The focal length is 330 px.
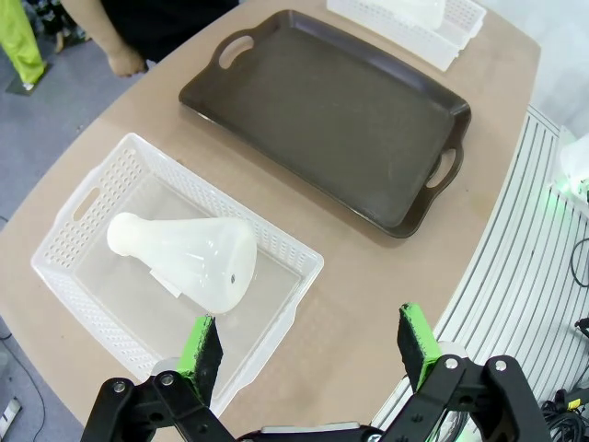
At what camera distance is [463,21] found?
1.842 ft

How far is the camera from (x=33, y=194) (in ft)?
1.388

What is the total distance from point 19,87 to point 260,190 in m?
2.312

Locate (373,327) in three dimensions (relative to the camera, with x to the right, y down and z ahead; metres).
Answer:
(0.096, 0.124, 0.387)

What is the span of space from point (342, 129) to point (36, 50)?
7.075 feet

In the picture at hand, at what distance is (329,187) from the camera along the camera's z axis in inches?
17.26

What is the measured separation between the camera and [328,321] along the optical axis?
15.26 inches

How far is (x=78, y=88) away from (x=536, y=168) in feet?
7.083

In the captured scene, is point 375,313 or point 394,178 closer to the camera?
point 375,313

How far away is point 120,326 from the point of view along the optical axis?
0.367 metres

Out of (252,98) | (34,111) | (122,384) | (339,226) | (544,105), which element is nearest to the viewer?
(122,384)

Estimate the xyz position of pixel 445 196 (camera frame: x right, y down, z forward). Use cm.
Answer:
(21.9, -4.1, 44.8)

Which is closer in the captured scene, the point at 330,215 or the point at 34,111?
the point at 330,215

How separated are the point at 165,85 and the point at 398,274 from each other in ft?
1.524

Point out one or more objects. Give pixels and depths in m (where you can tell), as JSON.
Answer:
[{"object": "dark brown tray", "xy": [322, 120], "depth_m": 0.474}, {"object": "white mesh basket", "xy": [311, 264]}, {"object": "frosted white flask", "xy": [188, 262], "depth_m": 0.319}]

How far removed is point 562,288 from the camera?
21.54 inches

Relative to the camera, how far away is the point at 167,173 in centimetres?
39.4

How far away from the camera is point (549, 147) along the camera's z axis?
2.186 feet
